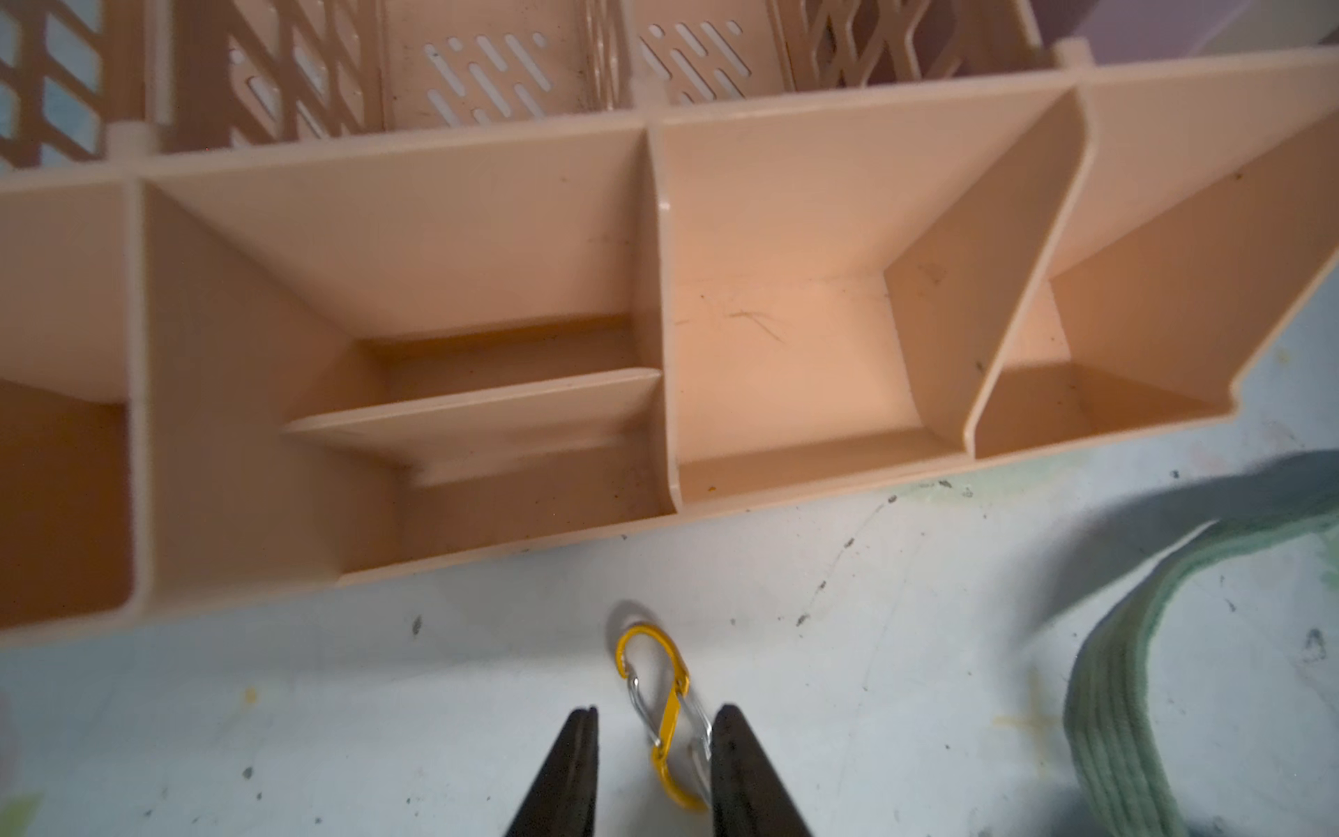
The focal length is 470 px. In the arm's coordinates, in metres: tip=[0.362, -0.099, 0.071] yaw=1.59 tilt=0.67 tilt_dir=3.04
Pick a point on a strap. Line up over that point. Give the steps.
Strap: at (1109, 730)
Spot straight below the gripper: (638, 652)
Error right in the picture ≈ 0.140 m
Error up in the picture ≈ -0.020 m
Picture right, in the arm's axes = (cos(yaw), sin(yaw)) = (cos(1.59), sin(1.59)) = (-0.019, 1.000)
Picture up, in the arm's axes = (-sin(yaw), cos(yaw)) = (-1.000, -0.019)
Move = error right × picture right + error up × picture up = 0.140 × (-0.019, 1.000) + (-0.020) × (-1.000, -0.019) = (0.017, 0.140) m
Goal = tip + move = (0.362, -0.099) + (0.017, 0.140) = (0.379, 0.041) m
Distance to move = √(0.017² + 0.140²) = 0.141 m
Lined up to begin with (within 0.02 m)? 0.141 ≥ 0.02, so no
